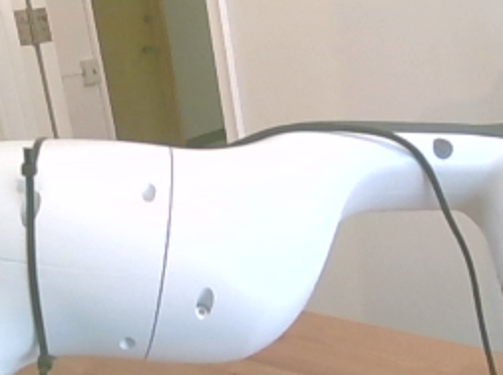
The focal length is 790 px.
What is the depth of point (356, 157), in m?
0.440
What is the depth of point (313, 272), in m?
0.380
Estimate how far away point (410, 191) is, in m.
0.486
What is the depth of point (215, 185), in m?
0.364
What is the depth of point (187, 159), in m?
0.373
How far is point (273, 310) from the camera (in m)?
0.366
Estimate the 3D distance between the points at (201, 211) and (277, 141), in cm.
8.4
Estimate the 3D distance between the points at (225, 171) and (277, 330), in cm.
8.0
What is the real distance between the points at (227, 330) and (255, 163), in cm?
8.3
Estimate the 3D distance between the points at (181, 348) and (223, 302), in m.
0.031
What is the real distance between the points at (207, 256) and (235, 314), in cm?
3.1
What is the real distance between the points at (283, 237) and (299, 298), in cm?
3.2
